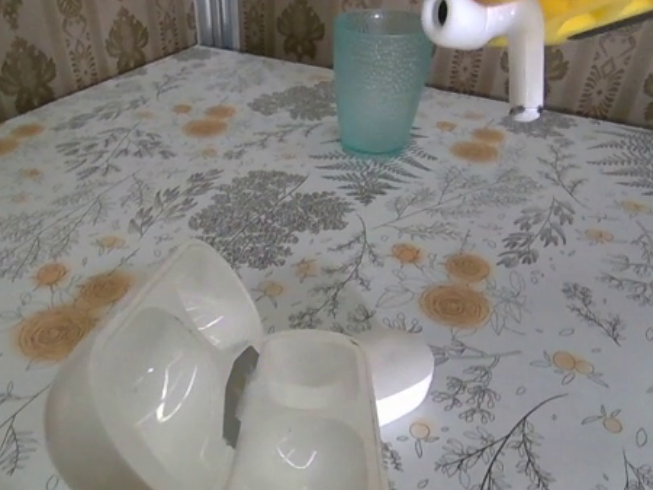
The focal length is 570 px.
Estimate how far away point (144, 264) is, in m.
0.351
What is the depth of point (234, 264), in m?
0.351
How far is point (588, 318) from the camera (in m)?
0.315
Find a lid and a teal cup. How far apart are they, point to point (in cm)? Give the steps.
Lid: at (144, 399), depth ≈ 6.5 cm
Teal cup: at (382, 52), depth ≈ 40.2 cm
Offset in the image plane ≈ 22.2 cm
Depth offset = 40.2 - 6.5 = 33.7 cm
Straight-line distance = sqrt(offset in the image plane^2 + depth offset^2) = sqrt(22.2^2 + 33.7^2) = 40.4 cm
